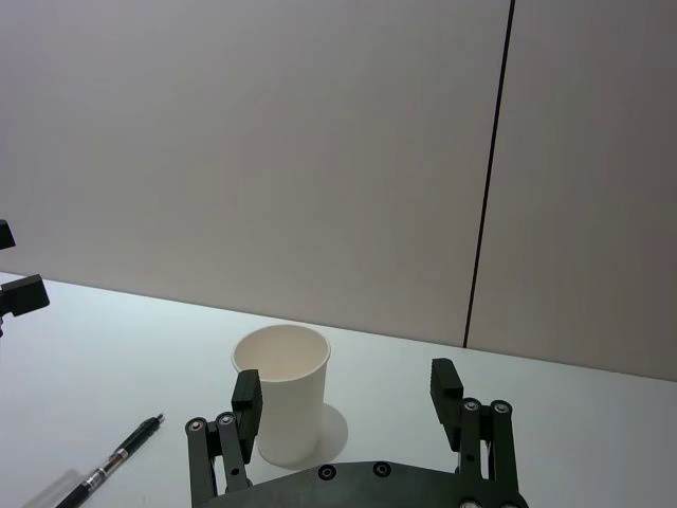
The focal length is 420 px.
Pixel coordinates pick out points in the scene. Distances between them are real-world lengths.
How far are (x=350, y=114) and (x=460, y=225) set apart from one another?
0.18 metres

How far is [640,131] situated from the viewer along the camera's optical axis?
15.61 inches

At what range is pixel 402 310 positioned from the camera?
22.26 inches

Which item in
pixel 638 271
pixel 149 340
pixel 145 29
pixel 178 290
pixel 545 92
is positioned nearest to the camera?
pixel 545 92

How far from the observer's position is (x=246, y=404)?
0.15 meters

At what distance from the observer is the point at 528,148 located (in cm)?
43.7

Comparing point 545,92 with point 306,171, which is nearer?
point 545,92

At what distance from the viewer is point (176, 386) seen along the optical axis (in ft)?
1.62

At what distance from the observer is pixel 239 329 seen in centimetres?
60.2

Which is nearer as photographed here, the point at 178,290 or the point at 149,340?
the point at 149,340

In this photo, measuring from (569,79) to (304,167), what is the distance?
0.990 ft

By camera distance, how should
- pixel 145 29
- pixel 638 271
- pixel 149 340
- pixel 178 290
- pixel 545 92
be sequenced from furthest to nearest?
pixel 178 290, pixel 149 340, pixel 145 29, pixel 638 271, pixel 545 92

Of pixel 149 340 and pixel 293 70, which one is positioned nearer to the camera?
pixel 293 70

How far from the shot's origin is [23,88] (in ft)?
1.98

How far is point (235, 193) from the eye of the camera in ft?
1.89

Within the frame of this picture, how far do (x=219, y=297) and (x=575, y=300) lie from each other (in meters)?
0.50

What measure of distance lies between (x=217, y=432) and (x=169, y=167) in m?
0.53

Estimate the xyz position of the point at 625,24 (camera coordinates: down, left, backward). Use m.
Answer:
(-0.204, -0.258, -0.368)

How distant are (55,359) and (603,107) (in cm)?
69.9

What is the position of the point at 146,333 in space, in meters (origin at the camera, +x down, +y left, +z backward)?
(0.113, 0.269, -0.591)

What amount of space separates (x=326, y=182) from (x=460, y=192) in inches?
6.45

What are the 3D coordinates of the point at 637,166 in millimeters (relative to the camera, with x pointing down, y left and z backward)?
(-87, -300, -409)

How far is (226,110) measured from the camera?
1.740 feet
